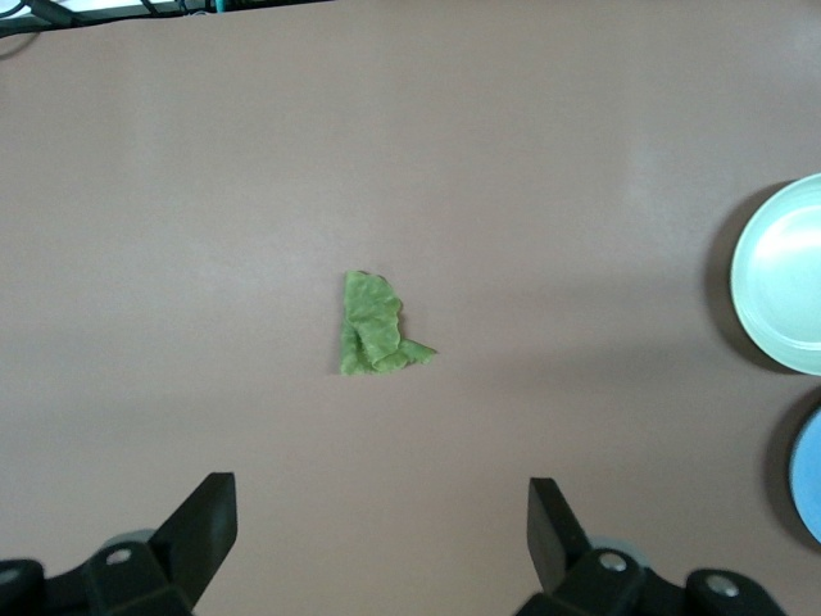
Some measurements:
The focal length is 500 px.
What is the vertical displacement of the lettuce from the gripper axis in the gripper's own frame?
up 1.9 cm
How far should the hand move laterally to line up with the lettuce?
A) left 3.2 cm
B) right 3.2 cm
A
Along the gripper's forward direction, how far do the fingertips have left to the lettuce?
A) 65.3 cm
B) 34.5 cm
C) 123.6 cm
B
